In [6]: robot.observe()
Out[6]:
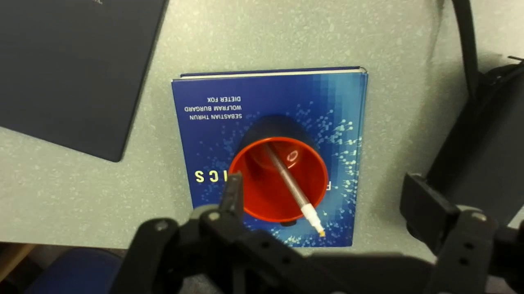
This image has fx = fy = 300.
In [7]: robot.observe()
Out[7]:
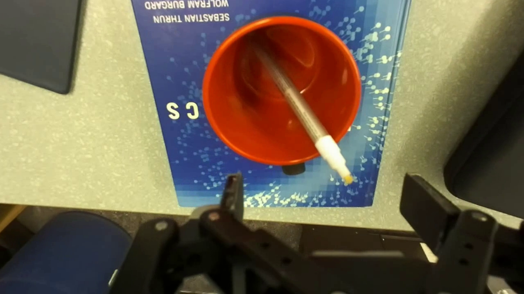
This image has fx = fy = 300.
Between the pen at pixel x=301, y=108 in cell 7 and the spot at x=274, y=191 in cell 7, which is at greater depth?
the spot at x=274, y=191 in cell 7
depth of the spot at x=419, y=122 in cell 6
36.6 cm
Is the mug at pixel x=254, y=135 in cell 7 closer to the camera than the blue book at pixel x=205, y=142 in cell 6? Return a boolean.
true
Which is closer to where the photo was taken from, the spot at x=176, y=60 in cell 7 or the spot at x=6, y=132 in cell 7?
the spot at x=176, y=60 in cell 7
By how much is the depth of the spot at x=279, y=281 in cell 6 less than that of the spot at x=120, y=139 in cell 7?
25.3 cm
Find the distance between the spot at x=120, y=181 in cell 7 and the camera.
36.3 cm
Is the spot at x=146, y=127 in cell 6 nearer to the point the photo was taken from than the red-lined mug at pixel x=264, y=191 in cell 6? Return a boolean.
false
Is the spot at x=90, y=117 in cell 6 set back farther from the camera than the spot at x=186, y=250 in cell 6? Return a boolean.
true
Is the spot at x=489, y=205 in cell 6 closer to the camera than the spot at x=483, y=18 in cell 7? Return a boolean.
false
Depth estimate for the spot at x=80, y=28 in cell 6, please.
32.8 cm
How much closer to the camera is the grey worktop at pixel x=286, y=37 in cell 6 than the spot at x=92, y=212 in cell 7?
118.5 cm
